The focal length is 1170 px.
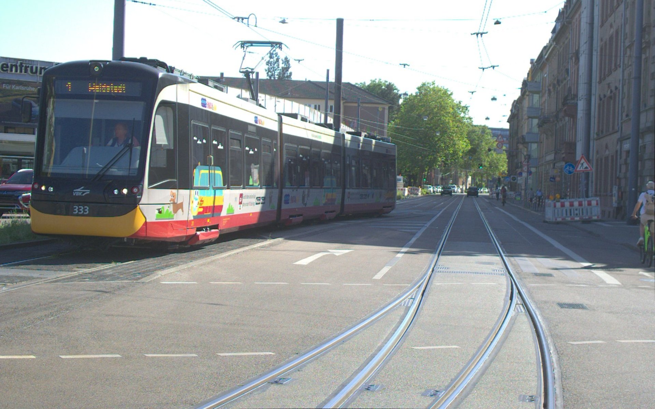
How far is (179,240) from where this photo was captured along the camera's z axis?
20908 mm

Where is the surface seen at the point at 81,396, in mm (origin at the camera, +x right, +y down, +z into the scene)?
(-1766, 1414, 8477)

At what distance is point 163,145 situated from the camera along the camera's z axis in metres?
20.2

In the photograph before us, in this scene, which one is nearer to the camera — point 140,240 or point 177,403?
point 177,403

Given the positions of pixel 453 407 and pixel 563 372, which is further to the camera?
pixel 563 372

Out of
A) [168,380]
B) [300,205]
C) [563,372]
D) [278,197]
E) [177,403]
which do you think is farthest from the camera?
[300,205]

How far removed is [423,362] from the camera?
10.8m

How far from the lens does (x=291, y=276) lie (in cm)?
1918

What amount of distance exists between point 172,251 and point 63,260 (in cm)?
227

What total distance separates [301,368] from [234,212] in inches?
582

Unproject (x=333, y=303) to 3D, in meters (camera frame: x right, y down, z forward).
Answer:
(0.11, 1.35, 15.31)

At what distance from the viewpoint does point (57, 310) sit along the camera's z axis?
43.4 ft

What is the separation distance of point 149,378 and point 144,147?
1239cm

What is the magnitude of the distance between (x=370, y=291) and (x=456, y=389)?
7.98 meters

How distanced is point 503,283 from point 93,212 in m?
7.05

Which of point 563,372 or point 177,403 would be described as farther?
point 563,372

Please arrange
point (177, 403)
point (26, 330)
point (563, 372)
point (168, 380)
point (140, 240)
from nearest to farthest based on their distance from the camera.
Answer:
point (177, 403)
point (168, 380)
point (563, 372)
point (26, 330)
point (140, 240)

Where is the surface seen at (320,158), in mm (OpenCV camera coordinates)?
(-145, -1308, 36847)

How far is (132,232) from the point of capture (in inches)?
772

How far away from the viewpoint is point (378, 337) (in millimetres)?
12381

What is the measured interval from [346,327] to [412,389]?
3834 mm

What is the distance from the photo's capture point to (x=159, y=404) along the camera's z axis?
27.4 feet

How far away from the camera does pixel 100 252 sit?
2012cm
